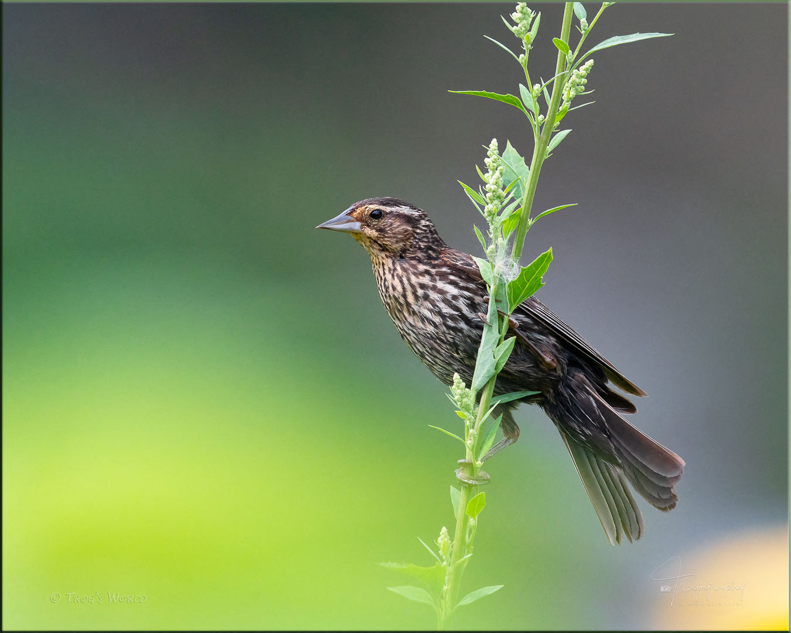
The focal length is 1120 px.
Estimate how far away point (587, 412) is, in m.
0.505
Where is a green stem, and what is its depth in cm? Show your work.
Pixel: (490, 387)
Opposite edges: (437, 624), (570, 2)
Size in pixels = √((570 − 437)² + (624 − 2)²) = 636 px
Real size ≈ 21.4 cm
Depth = focal length × real size ÷ size in pixels = 1120 × 21.4 ÷ 636 = 37.7 cm
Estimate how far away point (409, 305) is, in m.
0.518
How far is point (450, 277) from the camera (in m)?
0.518
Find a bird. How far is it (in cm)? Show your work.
Pixel: (535, 361)
Opposite edges: (351, 207), (674, 507)
Size in pixels = √((674 − 351)² + (507 − 207)²) = 441 px
Real size ≈ 20.2 cm
Depth = focal length × real size ÷ size in pixels = 1120 × 20.2 ÷ 441 = 51.3 cm
